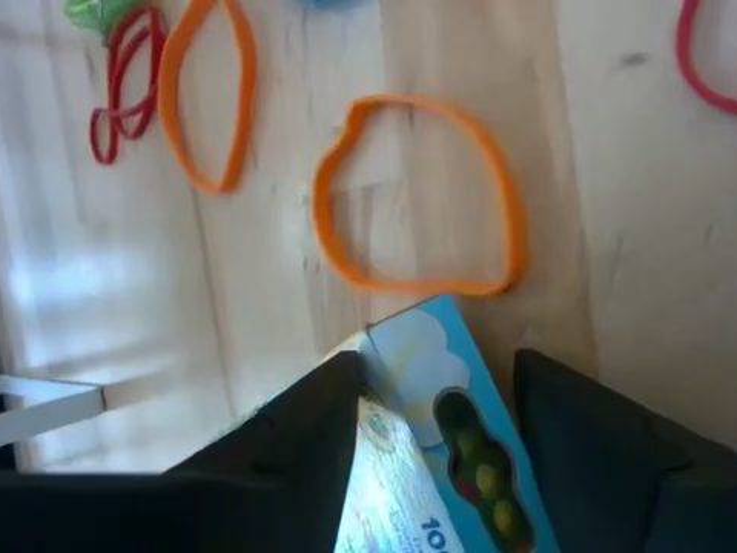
Question: Distance from camera: which is greater, the spot at (449, 303) or the spot at (315, 131)?
a) the spot at (315, 131)
b) the spot at (449, 303)
Answer: a

Question: In this image, which is closer: the spot at (43, 106) or the spot at (527, 203)?
a) the spot at (43, 106)
b) the spot at (527, 203)
Answer: b

Question: Distance, the spot at (315, 131) to the spot at (43, 106)?
a) 21.7cm
b) 35.9cm
c) 13.1cm
Answer: a

Question: Please compute the straight-line distance between the spot at (49, 172) and the spot at (438, 146).
a) 84.3cm
b) 46.9cm
c) 26.1cm
Answer: c

